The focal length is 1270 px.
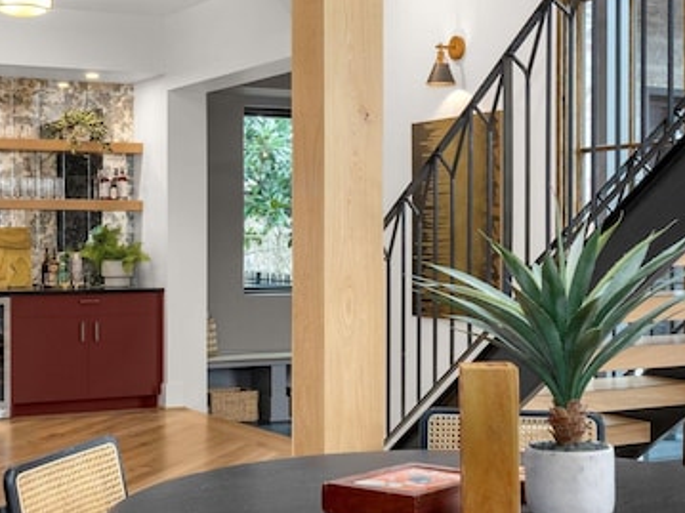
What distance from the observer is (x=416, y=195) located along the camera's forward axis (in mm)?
6405

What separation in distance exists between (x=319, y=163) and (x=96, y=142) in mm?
6451

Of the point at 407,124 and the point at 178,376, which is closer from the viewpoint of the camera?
the point at 407,124

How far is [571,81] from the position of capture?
5.17m

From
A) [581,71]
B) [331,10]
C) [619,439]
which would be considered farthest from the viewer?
[581,71]

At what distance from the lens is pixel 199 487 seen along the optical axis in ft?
8.33

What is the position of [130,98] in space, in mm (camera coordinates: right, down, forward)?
(-1710, -1278, 10196)

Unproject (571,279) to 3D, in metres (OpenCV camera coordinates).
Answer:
(0.38, 0.04, 2.12)

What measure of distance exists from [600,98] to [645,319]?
3.54 metres

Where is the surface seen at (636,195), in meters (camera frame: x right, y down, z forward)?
(0.87, -0.18, 3.81)

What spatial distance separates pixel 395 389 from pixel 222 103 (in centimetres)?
503

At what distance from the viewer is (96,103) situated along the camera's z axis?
10.1 meters

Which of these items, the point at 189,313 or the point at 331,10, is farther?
the point at 189,313

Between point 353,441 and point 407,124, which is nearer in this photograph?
point 353,441

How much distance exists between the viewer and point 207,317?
10156 millimetres

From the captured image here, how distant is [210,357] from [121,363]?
1370 millimetres

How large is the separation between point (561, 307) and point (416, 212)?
366 cm

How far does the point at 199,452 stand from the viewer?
7569mm

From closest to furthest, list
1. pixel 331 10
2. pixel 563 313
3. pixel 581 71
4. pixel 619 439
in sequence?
pixel 563 313 → pixel 331 10 → pixel 619 439 → pixel 581 71

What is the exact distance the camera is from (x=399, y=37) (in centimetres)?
681

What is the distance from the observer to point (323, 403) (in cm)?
362

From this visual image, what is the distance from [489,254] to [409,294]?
2.85 feet

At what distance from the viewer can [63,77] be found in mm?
9665
